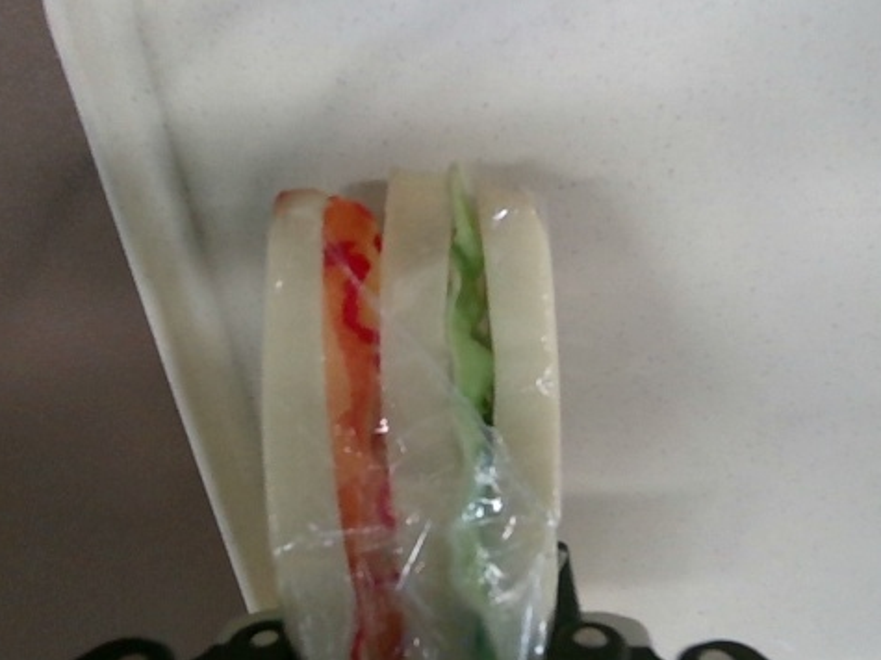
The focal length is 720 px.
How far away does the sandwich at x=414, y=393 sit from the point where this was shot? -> 0.113 m
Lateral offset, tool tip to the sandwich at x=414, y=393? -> Left by 0.002 m
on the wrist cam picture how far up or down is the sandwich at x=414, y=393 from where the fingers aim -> Up by 0.053 m
